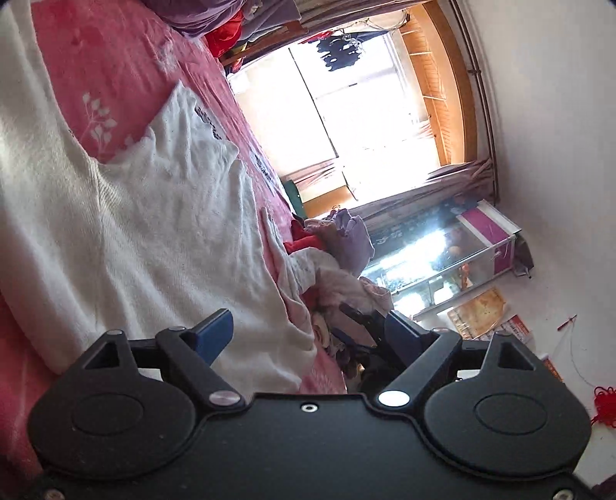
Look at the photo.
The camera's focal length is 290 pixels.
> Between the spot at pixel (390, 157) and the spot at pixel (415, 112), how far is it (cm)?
71.3 centimeters
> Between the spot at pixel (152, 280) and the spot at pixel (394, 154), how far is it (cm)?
373.3 centimeters
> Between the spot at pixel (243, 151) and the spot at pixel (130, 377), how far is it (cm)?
76.6 centimeters
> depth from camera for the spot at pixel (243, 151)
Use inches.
29.6 inches
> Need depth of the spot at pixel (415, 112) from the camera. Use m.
3.301 meters
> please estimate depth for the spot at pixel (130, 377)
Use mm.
61 millimeters
